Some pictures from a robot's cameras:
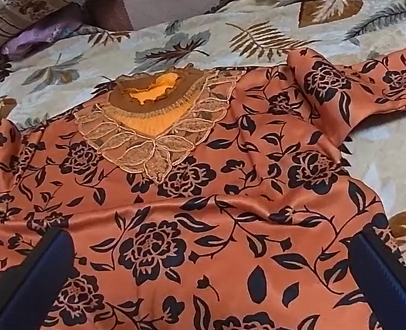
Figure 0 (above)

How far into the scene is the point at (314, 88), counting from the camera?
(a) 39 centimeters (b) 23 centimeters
(a)
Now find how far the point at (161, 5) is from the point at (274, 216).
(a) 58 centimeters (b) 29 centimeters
(a)
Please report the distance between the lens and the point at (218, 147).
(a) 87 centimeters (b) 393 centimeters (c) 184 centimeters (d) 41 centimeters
(d)
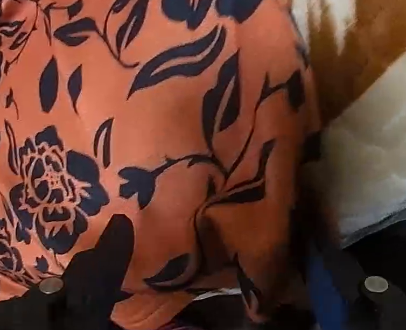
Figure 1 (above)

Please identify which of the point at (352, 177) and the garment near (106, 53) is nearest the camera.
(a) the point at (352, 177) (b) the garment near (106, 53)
(a)
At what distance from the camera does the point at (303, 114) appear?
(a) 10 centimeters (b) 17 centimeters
(a)
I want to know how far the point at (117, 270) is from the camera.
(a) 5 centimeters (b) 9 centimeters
(b)
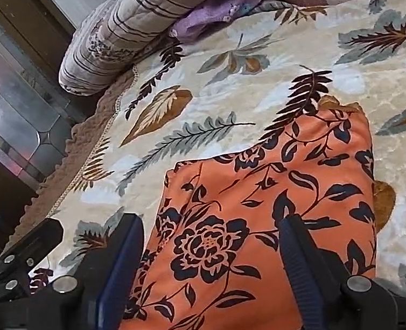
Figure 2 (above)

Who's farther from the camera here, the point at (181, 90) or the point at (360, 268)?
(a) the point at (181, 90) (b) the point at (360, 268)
(a)
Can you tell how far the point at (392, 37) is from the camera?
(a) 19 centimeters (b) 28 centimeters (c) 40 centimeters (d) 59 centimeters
(c)
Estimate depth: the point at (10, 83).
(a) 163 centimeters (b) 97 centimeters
(b)
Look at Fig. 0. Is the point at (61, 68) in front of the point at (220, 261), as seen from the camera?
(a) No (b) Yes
(a)
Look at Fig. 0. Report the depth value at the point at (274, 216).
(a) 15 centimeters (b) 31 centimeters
(b)
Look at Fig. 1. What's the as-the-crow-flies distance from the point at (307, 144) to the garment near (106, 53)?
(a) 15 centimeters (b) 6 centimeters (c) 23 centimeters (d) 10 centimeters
(d)
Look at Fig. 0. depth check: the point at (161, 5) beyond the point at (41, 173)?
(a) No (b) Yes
(b)
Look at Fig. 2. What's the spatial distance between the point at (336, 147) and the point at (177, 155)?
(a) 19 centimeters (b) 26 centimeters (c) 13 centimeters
(b)
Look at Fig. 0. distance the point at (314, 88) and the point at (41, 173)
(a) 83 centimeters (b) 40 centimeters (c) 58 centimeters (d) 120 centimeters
(b)
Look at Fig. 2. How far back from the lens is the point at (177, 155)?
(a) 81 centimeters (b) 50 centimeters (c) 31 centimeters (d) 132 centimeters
(b)
